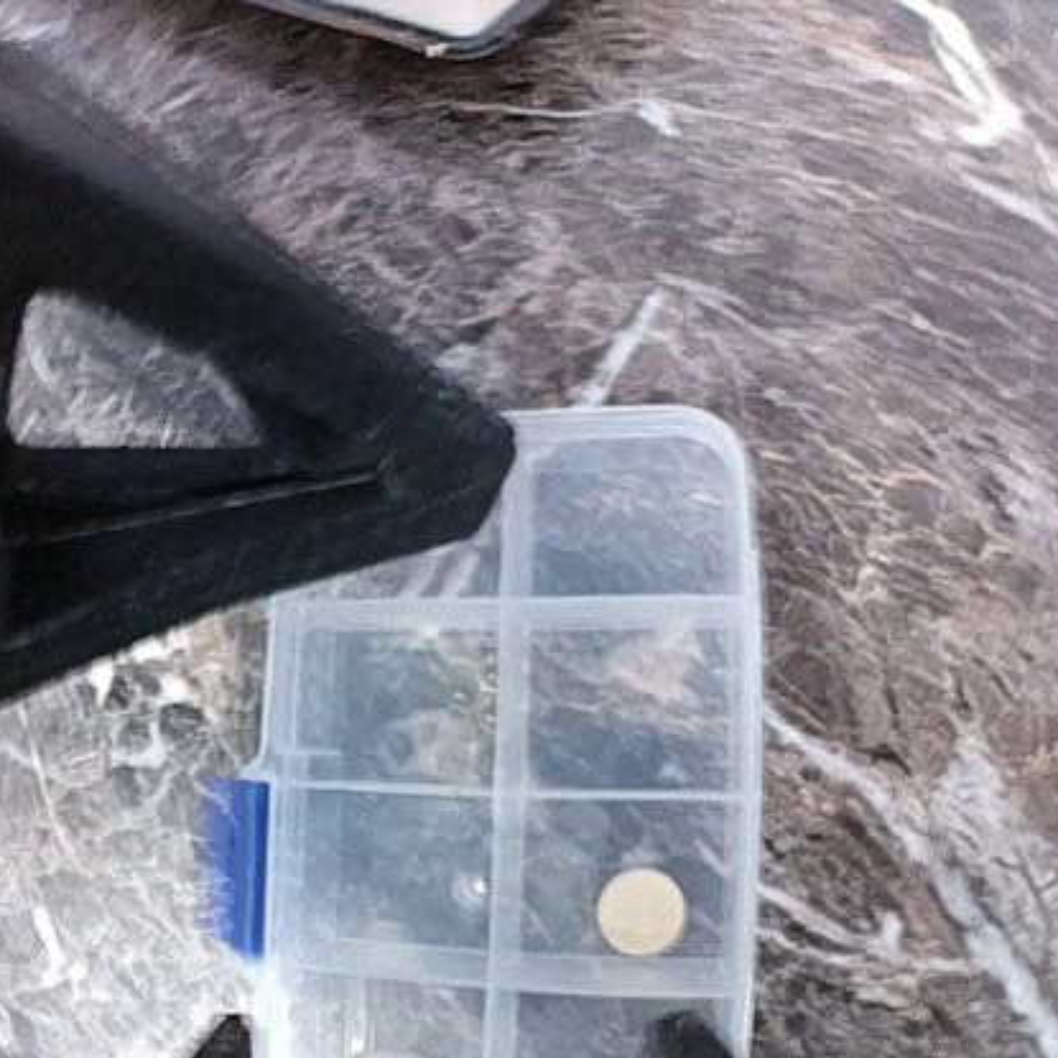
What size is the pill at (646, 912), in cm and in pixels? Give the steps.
Real size ≈ 1.3 cm
Edges: (597, 912), (687, 912)
Apparent size = 687 − 597 = 90 px
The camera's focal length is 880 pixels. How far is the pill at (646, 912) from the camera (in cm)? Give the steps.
Distance = focal length × real size / apparent size = 880 × 1.3 / 90 = 12.7 cm
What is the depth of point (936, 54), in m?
0.13
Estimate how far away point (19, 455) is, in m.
0.10
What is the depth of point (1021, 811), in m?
0.11
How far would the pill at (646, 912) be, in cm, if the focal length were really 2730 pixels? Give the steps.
Distance = focal length × real size / apparent size = 2730 × 1.3 / 90 = 39.4 cm
